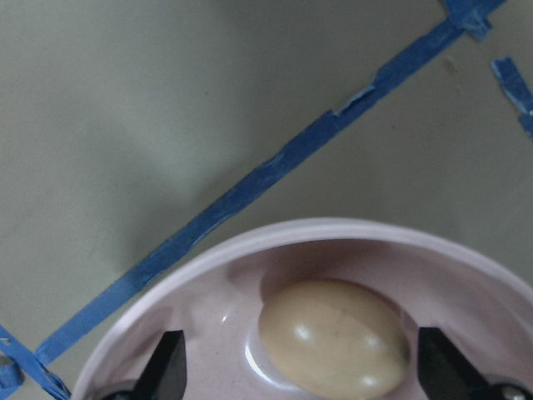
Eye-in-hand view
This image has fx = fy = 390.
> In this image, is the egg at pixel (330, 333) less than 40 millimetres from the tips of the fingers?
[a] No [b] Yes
b
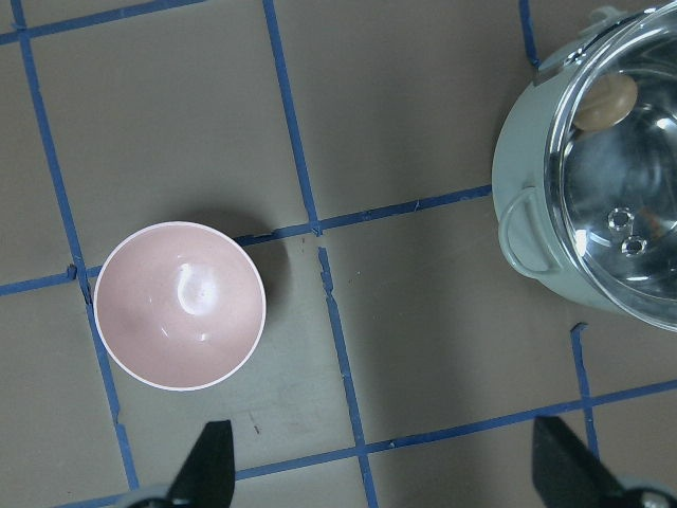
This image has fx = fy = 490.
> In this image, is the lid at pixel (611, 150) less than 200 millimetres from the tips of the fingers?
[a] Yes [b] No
b
